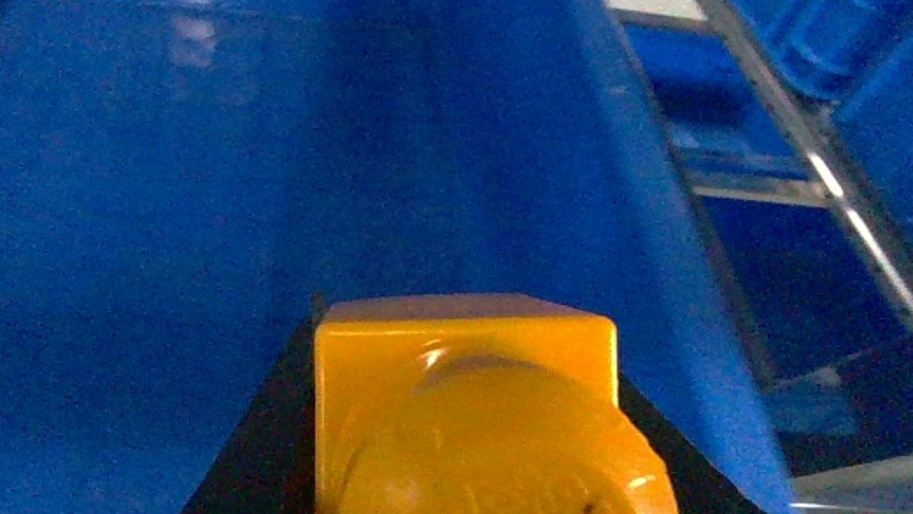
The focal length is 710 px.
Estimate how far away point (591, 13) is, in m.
0.298
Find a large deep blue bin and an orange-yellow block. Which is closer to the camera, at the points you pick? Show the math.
Large deep blue bin: pixel (232, 192), depth: about 42.7 cm
Orange-yellow block: pixel (484, 455), depth: about 6.0 cm
Comparison: 6.0 < 42.7
Closer to the camera: orange-yellow block
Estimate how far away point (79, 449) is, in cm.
32.2
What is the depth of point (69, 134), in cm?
43.6
